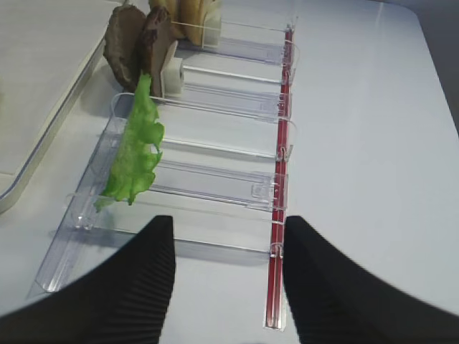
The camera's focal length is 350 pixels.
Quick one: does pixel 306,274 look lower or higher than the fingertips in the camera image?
In the camera image, pixel 306,274 appears lower than the fingertips.
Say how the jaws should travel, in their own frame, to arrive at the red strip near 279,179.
Go 4.9 centimetres right, 7.7 centimetres down and 21.1 centimetres forward.
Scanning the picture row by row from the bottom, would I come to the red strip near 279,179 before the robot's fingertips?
No.
